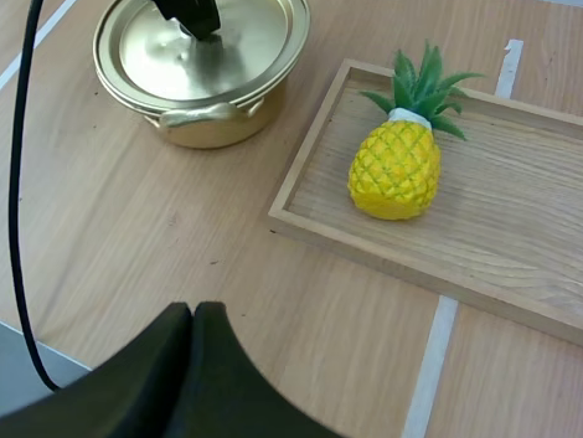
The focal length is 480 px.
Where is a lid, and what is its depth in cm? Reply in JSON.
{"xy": [159, 70], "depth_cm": 36.0}
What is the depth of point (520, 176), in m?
0.351
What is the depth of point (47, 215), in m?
0.395
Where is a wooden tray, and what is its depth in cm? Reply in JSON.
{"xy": [527, 236], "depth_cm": 32.9}
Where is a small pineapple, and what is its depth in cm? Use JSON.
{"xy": [392, 180], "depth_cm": 30.1}
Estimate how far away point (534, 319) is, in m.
0.297
